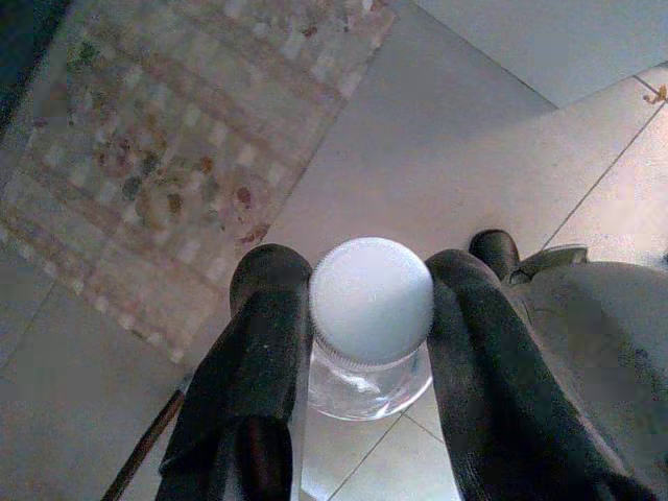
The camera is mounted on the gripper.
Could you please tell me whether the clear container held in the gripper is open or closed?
It is closed.
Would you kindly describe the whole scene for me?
Two dark gripper fingers hold a clear container with a white lid, seen from above. Below it is a pale tiled floor, with a faded patterned rug at the upper left. A rounded grey object is on the right, and a plain pale surface is at the top right.
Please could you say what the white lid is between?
The two dark gripper fingers
Is point (142,185) less than 30 cm from the camera?
no
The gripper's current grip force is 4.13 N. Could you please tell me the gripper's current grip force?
The gripper's current grip force is 4.13 N.
